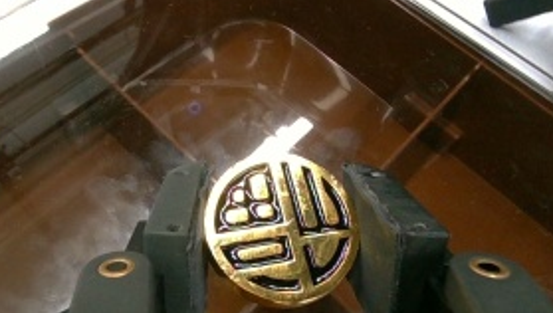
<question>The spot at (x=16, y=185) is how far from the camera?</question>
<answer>About 186 millimeters</answer>
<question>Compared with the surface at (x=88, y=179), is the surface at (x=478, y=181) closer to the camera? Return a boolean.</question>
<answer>False</answer>
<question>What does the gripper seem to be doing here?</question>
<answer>Gripping a round, ornate object</answer>
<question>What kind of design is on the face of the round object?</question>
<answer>It has a raised design split into four sections, with bars and small rounded shapes against a dark background.</answer>
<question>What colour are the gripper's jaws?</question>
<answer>Dark grey or black</answer>
